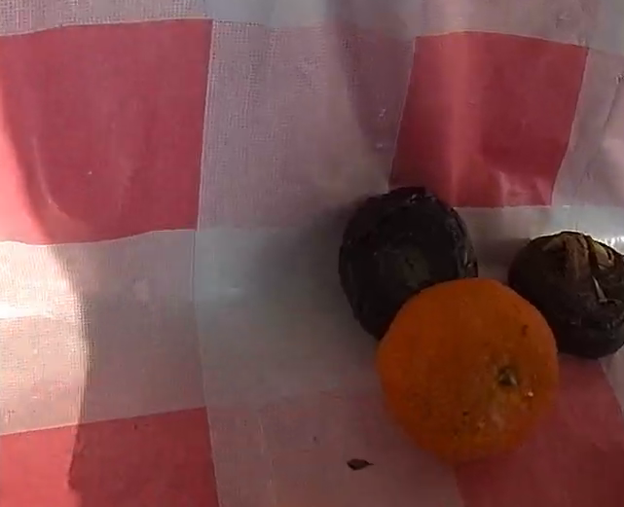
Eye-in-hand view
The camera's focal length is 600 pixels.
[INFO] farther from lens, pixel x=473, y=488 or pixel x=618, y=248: Pixel x=618, y=248
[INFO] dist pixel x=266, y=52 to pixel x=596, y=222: 0.12 m
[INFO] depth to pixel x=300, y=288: 0.16 m
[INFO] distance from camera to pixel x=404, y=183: 0.16 m
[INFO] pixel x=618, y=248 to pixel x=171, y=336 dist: 0.14 m
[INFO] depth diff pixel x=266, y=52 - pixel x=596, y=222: -0.05 m
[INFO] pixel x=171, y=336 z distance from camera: 0.15 m
